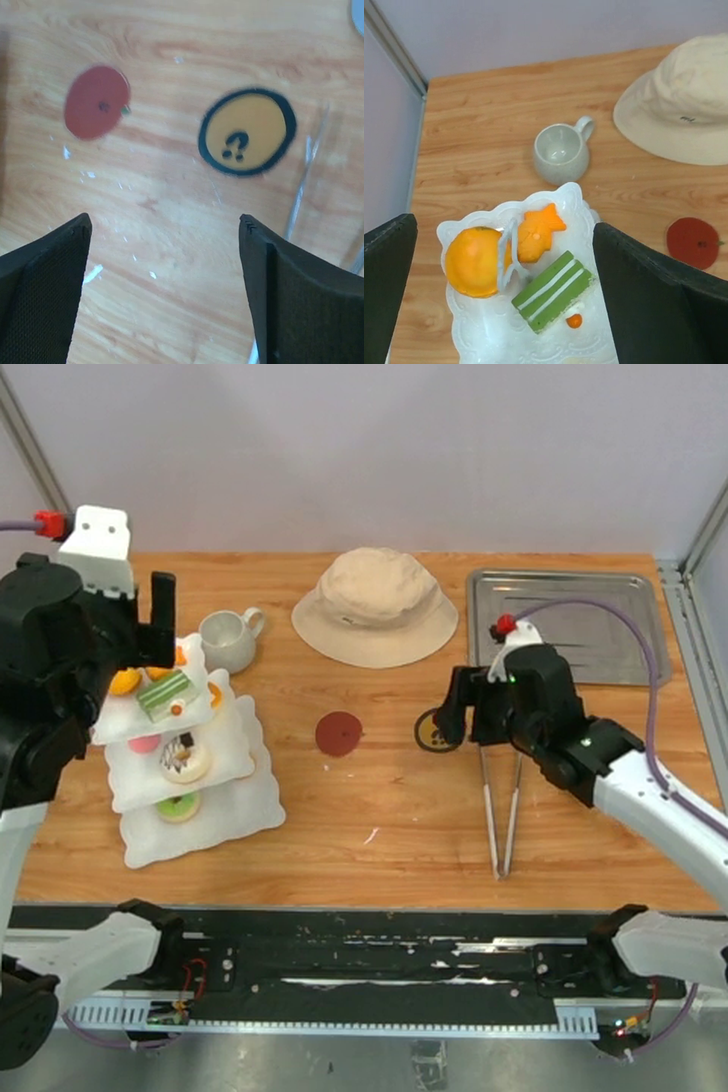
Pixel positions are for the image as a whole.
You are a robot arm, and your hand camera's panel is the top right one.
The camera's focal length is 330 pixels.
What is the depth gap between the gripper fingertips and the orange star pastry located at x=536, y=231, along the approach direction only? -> Roughly 76 mm.
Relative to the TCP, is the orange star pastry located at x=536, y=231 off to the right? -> yep
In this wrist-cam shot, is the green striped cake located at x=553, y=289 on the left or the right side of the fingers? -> For the green striped cake located at x=553, y=289, it's right.
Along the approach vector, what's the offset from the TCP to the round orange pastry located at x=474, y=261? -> Estimated 46 mm.
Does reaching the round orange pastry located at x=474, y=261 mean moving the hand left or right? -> I'd say left.
